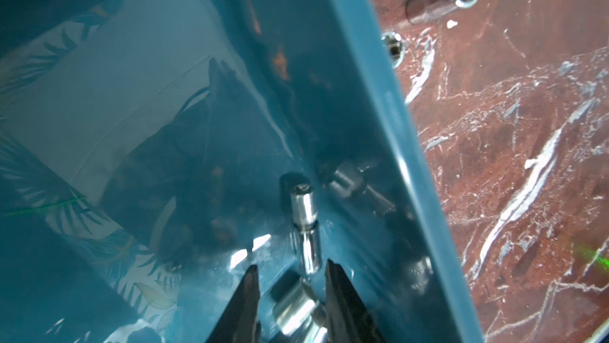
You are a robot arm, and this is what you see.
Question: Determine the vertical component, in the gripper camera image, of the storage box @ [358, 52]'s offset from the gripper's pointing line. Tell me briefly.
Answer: The storage box @ [358, 52] is 8.3 cm up.

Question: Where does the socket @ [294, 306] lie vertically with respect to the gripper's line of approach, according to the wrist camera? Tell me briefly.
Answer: The socket @ [294, 306] is 2.4 cm down.

